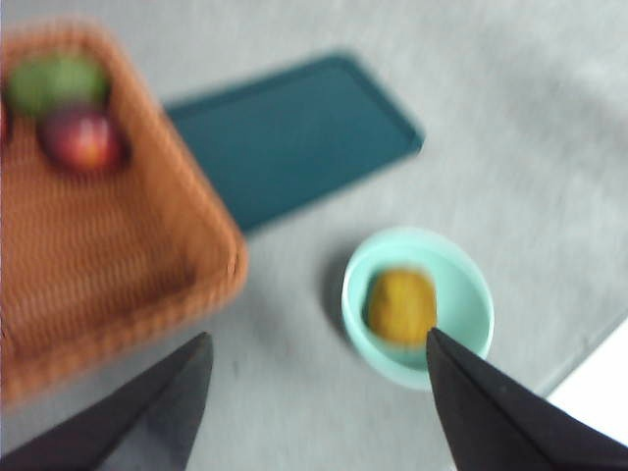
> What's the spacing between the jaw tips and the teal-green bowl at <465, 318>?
27.4 cm
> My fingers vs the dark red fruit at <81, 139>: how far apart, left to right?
left 17.9 cm
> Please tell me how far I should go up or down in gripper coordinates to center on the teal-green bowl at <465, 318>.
down 12.1 cm
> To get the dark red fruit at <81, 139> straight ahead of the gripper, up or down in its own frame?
up
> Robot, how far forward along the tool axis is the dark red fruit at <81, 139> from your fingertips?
23.3 cm
